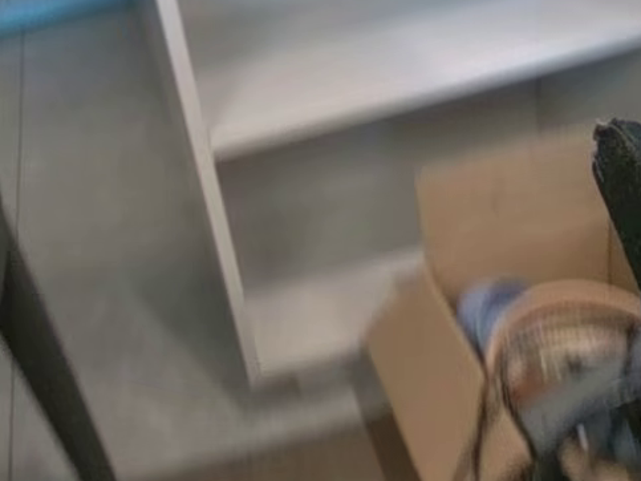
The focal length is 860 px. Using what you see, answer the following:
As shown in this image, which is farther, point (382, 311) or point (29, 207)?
point (29, 207)

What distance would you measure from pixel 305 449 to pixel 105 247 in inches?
23.87

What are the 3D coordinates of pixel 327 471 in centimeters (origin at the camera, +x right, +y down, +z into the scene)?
(0.4, 28.7, 110.6)

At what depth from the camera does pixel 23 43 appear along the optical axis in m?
2.354

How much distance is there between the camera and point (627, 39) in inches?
38.42

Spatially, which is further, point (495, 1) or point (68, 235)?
point (68, 235)

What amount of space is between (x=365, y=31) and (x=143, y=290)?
0.612 meters

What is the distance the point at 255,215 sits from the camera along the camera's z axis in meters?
1.358

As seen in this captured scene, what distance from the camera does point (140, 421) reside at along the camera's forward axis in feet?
3.943

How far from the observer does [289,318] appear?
117.9 centimetres

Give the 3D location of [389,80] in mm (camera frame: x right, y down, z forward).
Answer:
(74, -178, 959)

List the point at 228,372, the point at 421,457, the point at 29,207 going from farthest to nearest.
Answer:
the point at 29,207 > the point at 228,372 > the point at 421,457

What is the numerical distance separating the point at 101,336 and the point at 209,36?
52.6 cm

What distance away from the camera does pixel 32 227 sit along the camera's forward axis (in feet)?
5.290

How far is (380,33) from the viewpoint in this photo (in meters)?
1.052

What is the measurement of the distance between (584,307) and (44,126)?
1.360 m

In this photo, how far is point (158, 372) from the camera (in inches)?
50.14

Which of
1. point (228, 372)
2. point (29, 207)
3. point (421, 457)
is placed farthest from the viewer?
point (29, 207)

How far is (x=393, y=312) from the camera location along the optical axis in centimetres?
107.5

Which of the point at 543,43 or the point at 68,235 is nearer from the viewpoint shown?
the point at 543,43

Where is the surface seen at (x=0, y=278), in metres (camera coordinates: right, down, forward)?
(-0.244, 0.030, 0.632)

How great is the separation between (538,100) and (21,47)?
5.103 ft

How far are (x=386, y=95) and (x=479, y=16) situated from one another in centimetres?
20.2
